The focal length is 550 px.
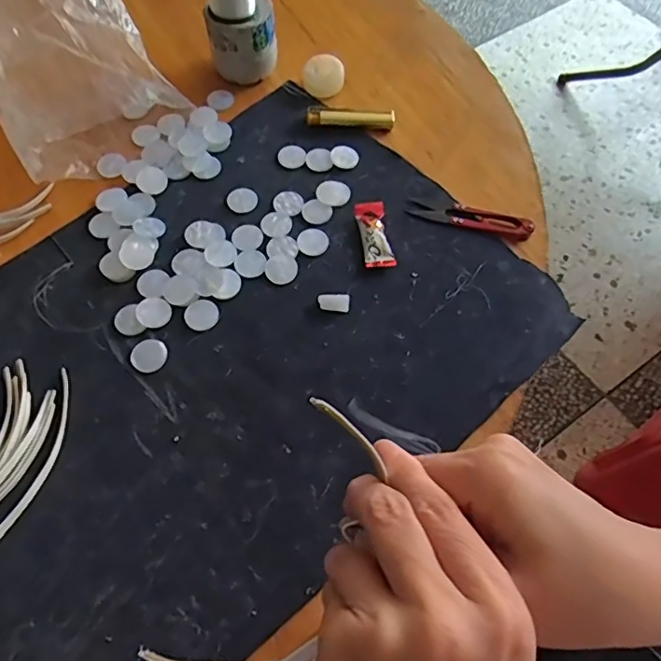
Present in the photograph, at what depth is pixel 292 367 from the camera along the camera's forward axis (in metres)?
0.400

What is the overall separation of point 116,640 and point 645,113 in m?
1.801

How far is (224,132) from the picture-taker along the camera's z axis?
19.83 inches

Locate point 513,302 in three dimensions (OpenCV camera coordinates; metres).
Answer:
(0.142, -0.021, 0.430)

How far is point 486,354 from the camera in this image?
408 mm

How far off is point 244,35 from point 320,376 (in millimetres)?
324

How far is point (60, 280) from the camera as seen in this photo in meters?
0.436

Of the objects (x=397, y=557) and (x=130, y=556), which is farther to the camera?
(x=130, y=556)

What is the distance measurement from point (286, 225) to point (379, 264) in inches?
3.34

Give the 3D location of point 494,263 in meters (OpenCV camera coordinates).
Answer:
(0.133, -0.054, 0.448)

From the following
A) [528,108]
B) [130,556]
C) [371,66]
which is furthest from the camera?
[528,108]

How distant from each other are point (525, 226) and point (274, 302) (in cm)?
21.7

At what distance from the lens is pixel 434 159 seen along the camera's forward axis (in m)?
0.505

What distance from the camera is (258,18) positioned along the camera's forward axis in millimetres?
502

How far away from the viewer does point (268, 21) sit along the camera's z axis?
50.5 cm

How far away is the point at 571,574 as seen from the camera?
18.7cm

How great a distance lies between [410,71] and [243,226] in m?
0.252

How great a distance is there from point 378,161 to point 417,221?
0.074m

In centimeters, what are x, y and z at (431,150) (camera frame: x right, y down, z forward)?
(9.3, -16.5, 50.7)

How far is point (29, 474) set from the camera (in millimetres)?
359

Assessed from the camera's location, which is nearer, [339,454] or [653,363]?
[339,454]

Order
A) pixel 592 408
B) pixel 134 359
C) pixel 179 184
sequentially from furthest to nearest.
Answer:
pixel 592 408 → pixel 179 184 → pixel 134 359

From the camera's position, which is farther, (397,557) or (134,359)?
(134,359)
